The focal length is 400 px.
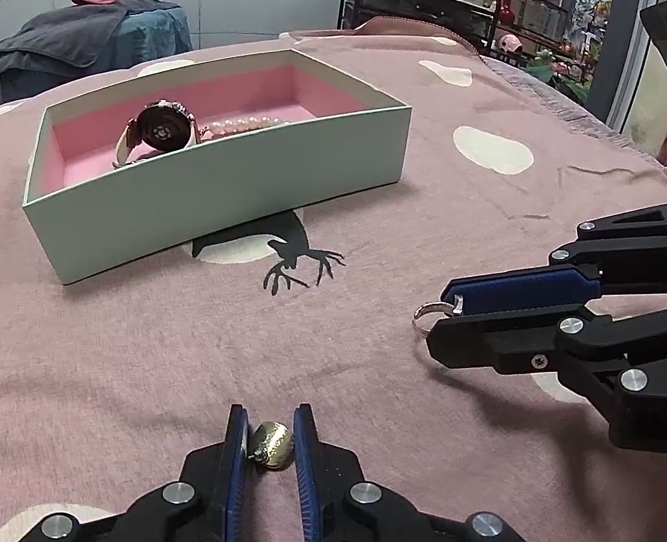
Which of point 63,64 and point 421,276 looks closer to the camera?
point 421,276

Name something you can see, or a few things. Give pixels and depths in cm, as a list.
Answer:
- gold pendant [274, 445]: 11.1 cm
- box [242, 186]: 18.5 cm

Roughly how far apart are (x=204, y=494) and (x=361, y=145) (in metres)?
0.18

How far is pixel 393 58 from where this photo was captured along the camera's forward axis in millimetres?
431

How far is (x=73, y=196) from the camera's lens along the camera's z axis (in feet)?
0.45

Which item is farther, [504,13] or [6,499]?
[504,13]

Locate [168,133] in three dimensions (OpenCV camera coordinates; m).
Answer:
(-0.106, -0.094, 0.238)

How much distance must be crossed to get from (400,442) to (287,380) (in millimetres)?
44

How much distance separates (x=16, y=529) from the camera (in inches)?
2.73

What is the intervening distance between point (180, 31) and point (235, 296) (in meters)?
1.12

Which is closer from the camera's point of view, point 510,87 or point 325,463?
point 325,463

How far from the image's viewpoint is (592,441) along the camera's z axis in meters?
0.11

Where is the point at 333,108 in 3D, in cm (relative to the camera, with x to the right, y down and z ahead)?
(0.3, -11.8, 27.5)

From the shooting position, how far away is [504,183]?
9.77 inches

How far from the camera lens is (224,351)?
0.14 m

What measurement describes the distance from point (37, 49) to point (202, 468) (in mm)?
913

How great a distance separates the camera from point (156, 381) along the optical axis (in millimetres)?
126

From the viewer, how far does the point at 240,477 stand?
84 millimetres
